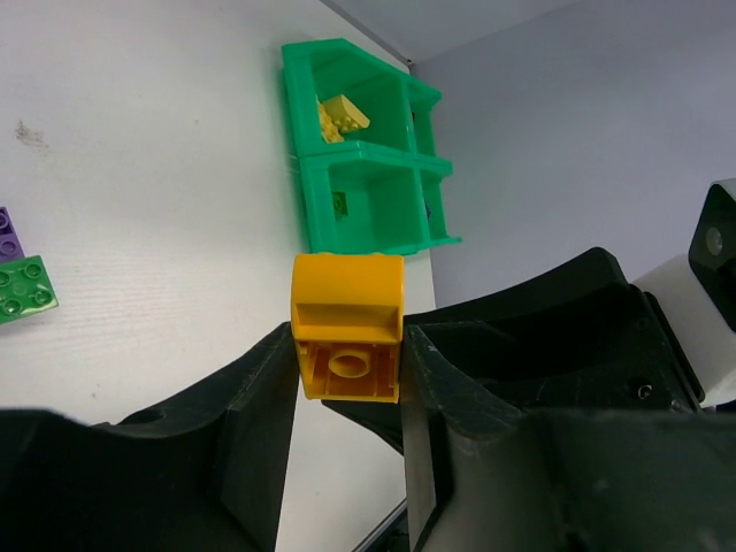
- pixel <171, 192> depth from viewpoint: 36.9 cm.
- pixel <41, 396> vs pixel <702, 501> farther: Pixel <41, 396>.
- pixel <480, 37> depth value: 77.8 cm.
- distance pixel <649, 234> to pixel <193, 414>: 76.2 cm.
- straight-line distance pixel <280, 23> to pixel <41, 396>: 44.5 cm.
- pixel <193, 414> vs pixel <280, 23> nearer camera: Pixel <193, 414>.
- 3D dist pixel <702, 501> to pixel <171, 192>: 39.5 cm.
